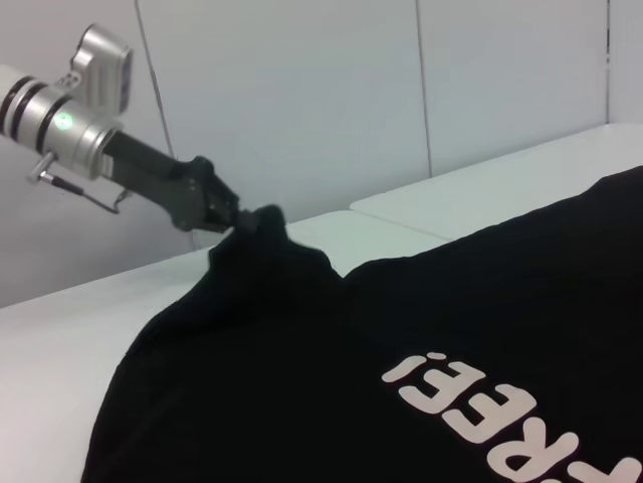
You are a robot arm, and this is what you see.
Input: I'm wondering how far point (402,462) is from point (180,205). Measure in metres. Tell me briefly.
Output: Around 0.337 m, point to point.
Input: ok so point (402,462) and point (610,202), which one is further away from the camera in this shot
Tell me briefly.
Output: My answer is point (610,202).
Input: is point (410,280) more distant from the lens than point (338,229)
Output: no
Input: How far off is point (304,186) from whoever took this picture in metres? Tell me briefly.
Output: That's 0.889 m.
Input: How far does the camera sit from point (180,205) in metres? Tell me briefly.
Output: The camera is 0.579 m from point (180,205).
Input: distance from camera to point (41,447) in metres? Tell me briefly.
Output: 0.423 m from the camera.
